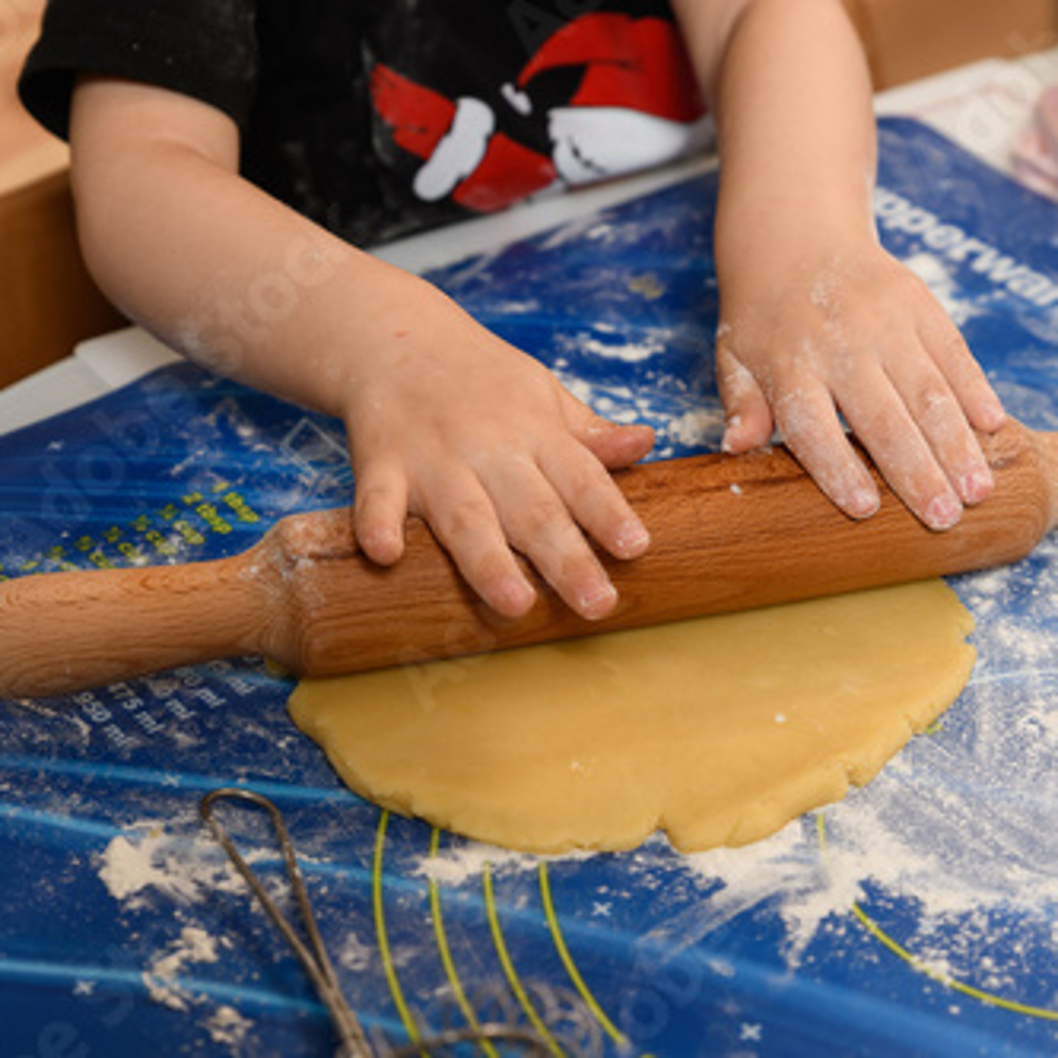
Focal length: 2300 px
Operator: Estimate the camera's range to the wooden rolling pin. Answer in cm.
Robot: 70.2cm
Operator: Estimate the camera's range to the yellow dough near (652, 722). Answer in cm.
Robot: 68.8cm
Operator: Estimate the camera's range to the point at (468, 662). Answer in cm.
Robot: 71.1cm
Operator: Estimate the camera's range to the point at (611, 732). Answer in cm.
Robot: 68.5cm
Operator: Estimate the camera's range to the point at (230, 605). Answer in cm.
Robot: 68.6cm
